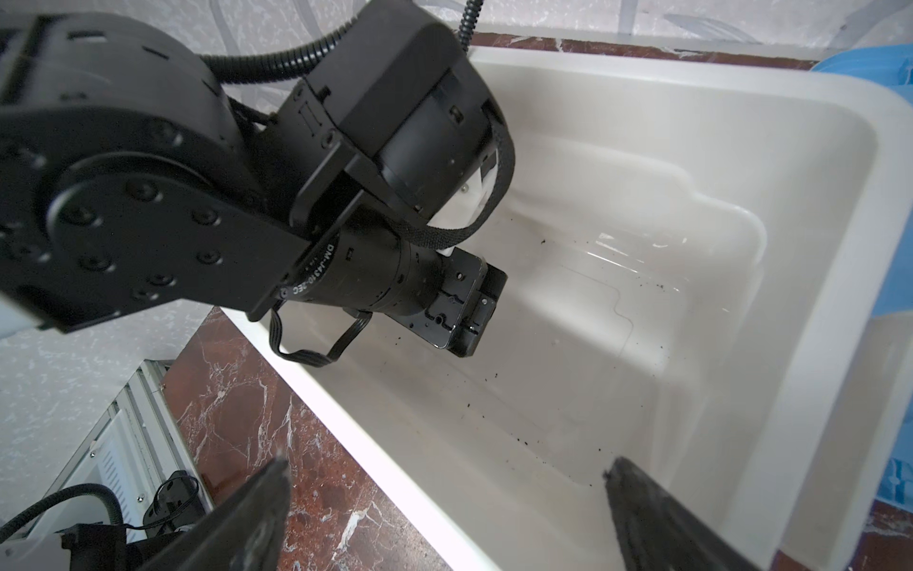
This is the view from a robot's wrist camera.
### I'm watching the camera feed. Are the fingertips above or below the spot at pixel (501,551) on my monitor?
above

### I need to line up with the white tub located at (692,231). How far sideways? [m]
right 0.177 m

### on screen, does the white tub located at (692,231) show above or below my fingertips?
above

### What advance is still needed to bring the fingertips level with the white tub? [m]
around 0.154 m

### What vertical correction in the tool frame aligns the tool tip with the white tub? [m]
up 0.020 m

